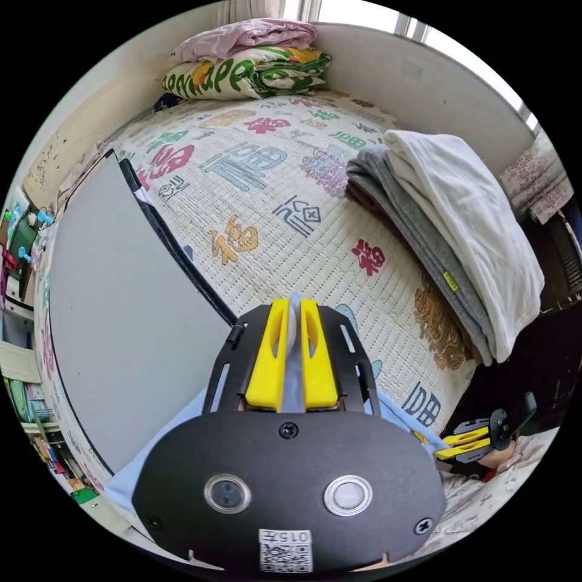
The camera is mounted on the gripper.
Q: 0.2 m — is the spot at [222, 198] closer than that to the camera? (Y/N)
A: N.
Q: Camera-to-spot at [304, 259] range?
A: 0.290 m, roughly.
Q: distance camera the spot at [352, 244]
A: The depth is 0.304 m.
Q: Estimate the camera's range to the spot at [361, 193].
A: Roughly 0.305 m.
